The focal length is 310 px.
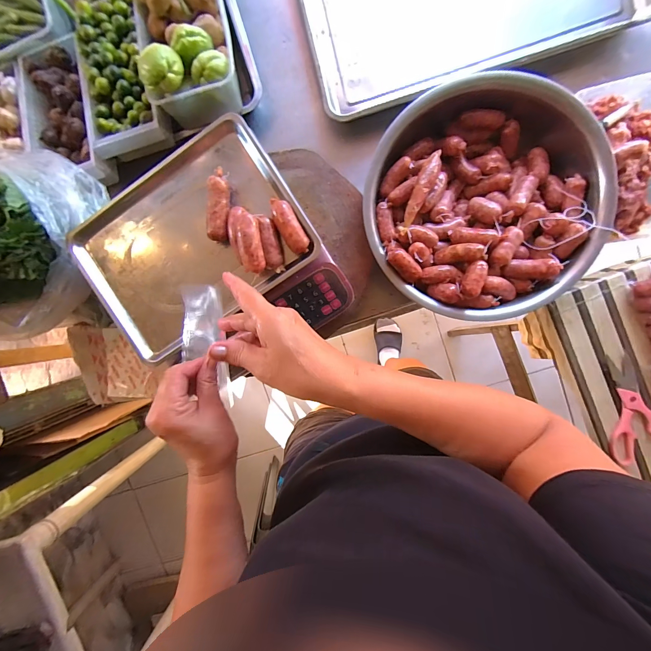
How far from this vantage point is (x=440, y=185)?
519 mm

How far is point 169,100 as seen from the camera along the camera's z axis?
533 mm

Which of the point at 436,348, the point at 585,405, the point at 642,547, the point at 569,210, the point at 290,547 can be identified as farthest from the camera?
the point at 436,348

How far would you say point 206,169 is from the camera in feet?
1.476

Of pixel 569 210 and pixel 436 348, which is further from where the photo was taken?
pixel 436 348

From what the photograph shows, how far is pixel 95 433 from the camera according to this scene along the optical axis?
1.038 metres

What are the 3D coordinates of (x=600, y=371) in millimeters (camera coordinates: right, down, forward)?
(481, 80, 535)

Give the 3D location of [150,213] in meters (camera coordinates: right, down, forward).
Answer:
(-0.262, -0.168, 0.458)

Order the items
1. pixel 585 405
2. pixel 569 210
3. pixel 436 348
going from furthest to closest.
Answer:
pixel 436 348 > pixel 585 405 > pixel 569 210

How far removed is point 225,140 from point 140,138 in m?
0.223

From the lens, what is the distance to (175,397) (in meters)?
0.284

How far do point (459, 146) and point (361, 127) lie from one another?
0.676 feet

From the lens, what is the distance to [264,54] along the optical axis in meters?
0.609

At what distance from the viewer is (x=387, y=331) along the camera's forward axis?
1.249m

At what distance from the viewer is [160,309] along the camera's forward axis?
467 mm

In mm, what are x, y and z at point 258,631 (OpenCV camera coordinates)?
(-48, 222, 222)

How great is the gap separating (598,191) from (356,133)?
43.0cm

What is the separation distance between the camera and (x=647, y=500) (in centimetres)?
19.5

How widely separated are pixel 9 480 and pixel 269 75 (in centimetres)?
125.1

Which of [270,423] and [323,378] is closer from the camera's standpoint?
[323,378]

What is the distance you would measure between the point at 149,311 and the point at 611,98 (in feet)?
2.696

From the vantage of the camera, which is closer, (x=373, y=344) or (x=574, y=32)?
(x=574, y=32)
